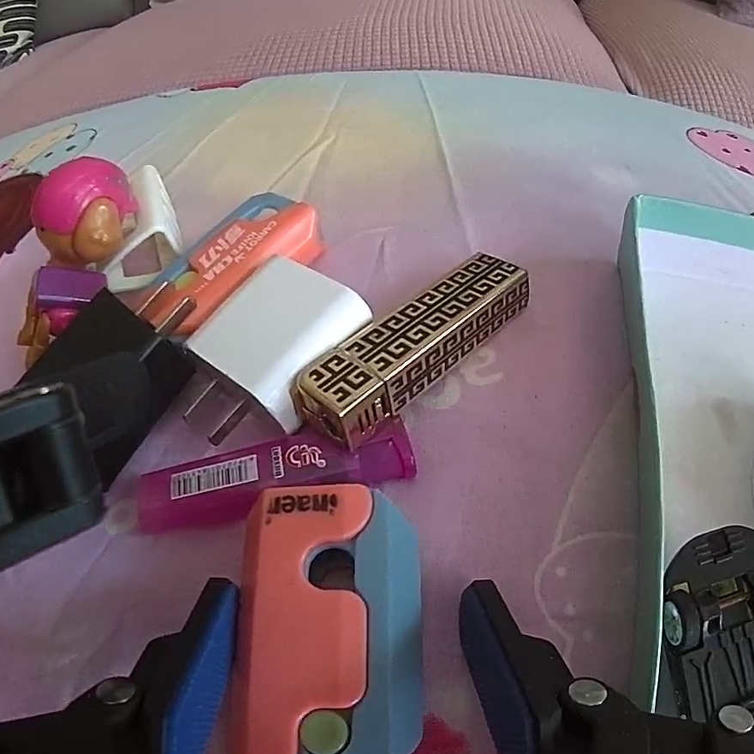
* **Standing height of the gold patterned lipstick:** 0.02 m.
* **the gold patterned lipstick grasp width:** 0.02 m.
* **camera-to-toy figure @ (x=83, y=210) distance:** 0.15 m.
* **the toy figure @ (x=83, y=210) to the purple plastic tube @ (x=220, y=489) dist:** 0.11 m.
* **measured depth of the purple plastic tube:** 0.14 m.
